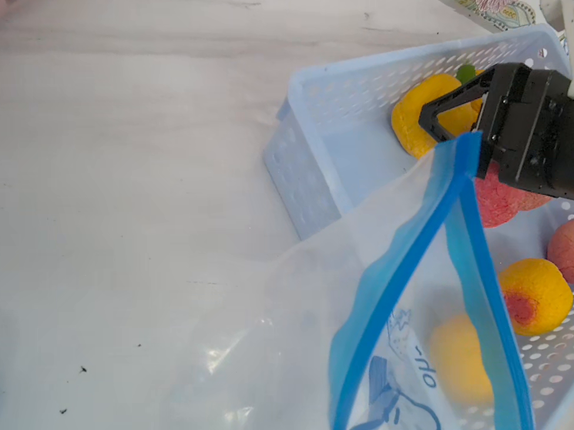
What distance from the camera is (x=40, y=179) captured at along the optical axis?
0.238 meters

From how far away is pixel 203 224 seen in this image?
264 millimetres

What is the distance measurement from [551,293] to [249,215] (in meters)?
0.247

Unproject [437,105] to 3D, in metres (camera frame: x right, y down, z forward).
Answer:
(0.109, -0.073, 0.278)

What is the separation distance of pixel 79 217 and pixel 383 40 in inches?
12.11

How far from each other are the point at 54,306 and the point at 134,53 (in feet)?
0.523

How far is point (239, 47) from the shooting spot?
32.0 centimetres

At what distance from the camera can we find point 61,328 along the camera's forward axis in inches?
8.63

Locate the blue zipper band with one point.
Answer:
(486, 261)

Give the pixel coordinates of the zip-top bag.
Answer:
(264, 384)

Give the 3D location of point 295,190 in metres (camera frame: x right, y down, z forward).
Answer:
(0.007, -0.014, 0.259)

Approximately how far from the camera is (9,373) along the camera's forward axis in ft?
0.675

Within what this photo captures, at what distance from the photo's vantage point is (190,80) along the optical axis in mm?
294

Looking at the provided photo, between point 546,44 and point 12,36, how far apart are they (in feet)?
1.412

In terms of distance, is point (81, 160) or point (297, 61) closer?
point (81, 160)

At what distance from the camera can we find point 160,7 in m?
0.303

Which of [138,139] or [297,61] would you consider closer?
[138,139]

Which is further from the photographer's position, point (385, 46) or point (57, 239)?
point (385, 46)

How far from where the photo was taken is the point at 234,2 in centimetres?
33.2
